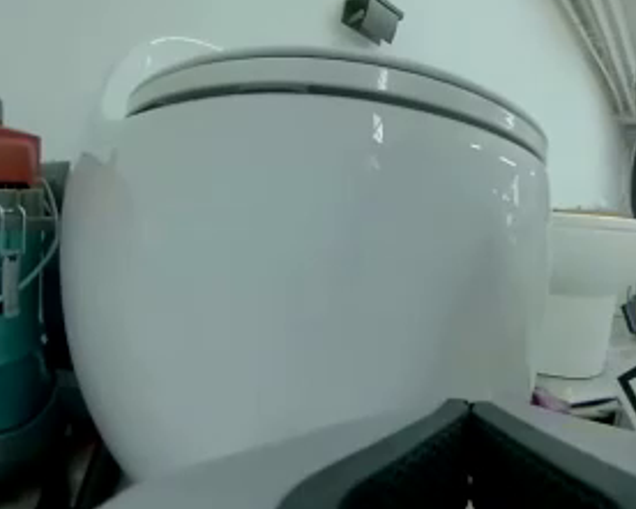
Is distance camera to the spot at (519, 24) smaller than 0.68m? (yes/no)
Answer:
No
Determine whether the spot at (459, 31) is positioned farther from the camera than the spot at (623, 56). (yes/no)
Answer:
No
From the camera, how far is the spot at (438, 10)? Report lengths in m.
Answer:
1.26
